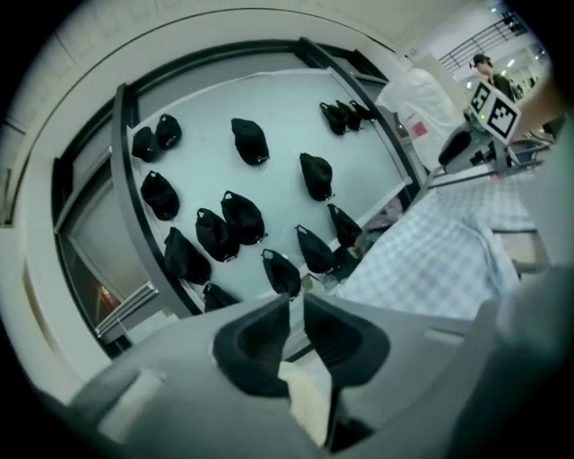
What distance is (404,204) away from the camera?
1009 millimetres

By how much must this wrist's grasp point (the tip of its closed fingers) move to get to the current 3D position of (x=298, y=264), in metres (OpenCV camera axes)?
(0.015, 0.133, 0.528)

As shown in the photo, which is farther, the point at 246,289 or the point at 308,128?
the point at 308,128

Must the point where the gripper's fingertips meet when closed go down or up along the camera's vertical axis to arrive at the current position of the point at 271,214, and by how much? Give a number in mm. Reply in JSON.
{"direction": "up", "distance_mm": 103}

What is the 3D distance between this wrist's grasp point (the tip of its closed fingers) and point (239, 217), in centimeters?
45.4

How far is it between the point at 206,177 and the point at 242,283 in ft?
1.702

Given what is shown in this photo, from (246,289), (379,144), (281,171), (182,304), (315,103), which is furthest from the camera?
(379,144)

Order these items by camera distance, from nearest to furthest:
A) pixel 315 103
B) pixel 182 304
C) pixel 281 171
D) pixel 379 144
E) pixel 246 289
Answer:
pixel 182 304
pixel 246 289
pixel 281 171
pixel 315 103
pixel 379 144

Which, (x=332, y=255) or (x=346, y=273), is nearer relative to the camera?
(x=332, y=255)

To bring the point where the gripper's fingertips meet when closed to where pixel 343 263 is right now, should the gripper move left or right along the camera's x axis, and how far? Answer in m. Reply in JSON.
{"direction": "right", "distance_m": 0.312}

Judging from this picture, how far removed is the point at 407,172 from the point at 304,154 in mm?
920

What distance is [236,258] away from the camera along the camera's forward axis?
1.859ft

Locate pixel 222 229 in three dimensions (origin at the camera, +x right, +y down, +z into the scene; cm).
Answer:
(-27.6, 1.4, 49.5)

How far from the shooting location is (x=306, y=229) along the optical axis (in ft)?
2.095

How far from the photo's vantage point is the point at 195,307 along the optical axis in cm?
44.2

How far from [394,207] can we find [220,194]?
1.371m

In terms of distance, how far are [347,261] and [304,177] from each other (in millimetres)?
583

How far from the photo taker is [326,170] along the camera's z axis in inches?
23.09

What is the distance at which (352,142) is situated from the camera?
2.574 ft

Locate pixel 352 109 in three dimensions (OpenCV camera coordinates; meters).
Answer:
(0.426, -0.844, 0.763)

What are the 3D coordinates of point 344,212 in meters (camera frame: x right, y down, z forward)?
(0.286, -0.075, 0.726)

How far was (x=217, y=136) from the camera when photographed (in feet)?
1.840

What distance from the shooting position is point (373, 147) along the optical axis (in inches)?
33.30

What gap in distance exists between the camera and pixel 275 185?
0.632 metres

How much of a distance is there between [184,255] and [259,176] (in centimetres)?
47.0

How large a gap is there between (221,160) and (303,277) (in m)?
0.696
